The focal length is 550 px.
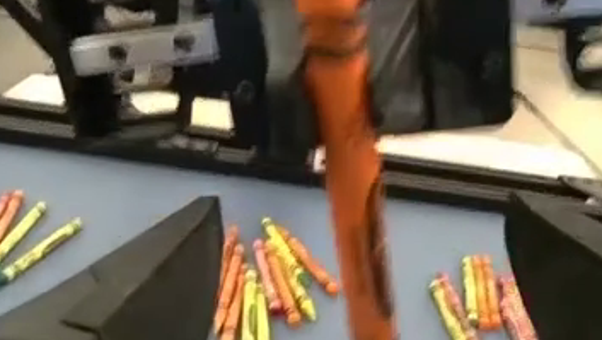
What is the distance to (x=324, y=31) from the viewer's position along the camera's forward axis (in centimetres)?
8.6

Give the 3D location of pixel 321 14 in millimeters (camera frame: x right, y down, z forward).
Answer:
(3, -24, 85)

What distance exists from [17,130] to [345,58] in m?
0.560

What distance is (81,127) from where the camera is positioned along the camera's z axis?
0.551 ft

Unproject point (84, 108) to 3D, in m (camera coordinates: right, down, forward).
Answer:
(-0.066, -0.019, 0.169)

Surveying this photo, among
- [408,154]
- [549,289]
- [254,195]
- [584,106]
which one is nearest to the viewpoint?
[549,289]

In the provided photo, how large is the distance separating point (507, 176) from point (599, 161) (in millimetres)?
2670

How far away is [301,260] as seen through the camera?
18.05 inches

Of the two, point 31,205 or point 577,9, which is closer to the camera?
point 577,9

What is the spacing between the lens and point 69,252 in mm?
436

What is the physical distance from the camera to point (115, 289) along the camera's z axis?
7.0 cm

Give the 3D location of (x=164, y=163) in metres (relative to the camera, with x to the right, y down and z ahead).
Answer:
(-0.139, -0.008, 0.572)

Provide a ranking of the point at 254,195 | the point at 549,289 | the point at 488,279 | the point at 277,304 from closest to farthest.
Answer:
the point at 549,289 → the point at 277,304 → the point at 488,279 → the point at 254,195

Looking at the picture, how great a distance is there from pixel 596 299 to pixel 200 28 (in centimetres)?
12.2

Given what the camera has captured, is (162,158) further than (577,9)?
Yes

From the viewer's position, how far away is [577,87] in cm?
15.9

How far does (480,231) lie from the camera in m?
0.547

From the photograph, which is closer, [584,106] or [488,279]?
[488,279]

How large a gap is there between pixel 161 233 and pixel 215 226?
1.3cm

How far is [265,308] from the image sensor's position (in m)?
0.402

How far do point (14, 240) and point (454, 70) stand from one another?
398mm

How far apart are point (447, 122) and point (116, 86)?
0.104m

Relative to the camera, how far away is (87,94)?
0.169 m
